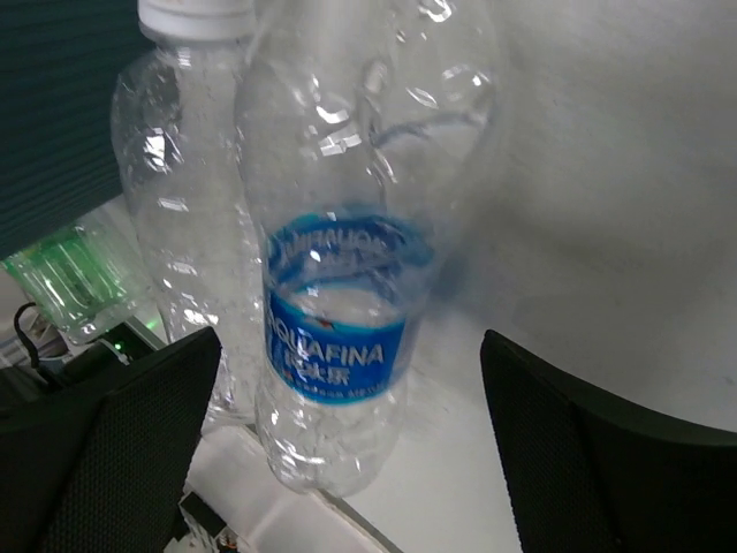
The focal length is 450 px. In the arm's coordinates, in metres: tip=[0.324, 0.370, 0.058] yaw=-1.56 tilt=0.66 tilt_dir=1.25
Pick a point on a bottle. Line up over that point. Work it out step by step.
Bottle: pixel (366, 103)
Going straight down, the gripper lands at: (349, 333)
Error right in the image: about -0.021 m (as if seen from straight overhead; perspective puts the point's pixel right of the landing spot)
Error up in the image: about 0.060 m
Image right, in the arm's axes = (cos(yaw), sin(yaw)) = (cos(-1.56), sin(-1.56)) = (0.011, -1.000)
Image up, in the arm's axes = (-sin(yaw), cos(yaw)) = (1.000, 0.011)
Move = error right * image right + error up * image up = -0.021 * (0.011, -1.000) + 0.060 * (1.000, 0.011) = (0.060, 0.022) m
New position = tip + move = (0.324, 0.370) + (0.060, 0.022) = (0.384, 0.392) m
Length of the move = sqrt(0.060^2 + 0.022^2) = 0.064 m
Lined up before the move (within 0.02 m)? 0.064 >= 0.02, so no
